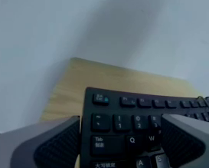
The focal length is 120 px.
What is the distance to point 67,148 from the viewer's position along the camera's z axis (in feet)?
0.28

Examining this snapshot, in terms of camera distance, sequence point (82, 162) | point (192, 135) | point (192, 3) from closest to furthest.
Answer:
point (192, 135), point (82, 162), point (192, 3)

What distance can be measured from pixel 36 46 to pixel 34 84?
163 millimetres

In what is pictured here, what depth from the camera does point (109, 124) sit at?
0.347 ft

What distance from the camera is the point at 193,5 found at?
0.33 metres

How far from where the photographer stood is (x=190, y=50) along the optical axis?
0.44 m

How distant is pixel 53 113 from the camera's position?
0.21m

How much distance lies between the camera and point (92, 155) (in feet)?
0.30

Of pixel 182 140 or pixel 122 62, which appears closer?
pixel 182 140

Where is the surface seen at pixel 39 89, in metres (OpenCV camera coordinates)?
(-0.276, 0.030, 0.479)

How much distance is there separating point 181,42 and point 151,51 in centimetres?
15.5

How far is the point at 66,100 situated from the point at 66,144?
0.16m

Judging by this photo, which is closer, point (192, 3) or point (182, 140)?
point (182, 140)

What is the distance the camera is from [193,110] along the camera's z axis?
11.9 cm

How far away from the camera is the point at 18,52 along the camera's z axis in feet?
1.29

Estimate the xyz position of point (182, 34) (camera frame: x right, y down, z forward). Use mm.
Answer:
(337, -207, 396)

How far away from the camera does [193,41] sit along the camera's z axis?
1.362 feet

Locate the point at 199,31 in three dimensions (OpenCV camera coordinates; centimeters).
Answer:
(44.2, -22.9, 39.1)

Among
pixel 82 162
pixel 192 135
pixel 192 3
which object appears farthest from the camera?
pixel 192 3

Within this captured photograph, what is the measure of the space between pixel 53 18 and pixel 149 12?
348mm

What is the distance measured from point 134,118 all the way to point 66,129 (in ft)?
0.20

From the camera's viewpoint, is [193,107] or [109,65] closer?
[193,107]

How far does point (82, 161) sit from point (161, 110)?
0.294 feet
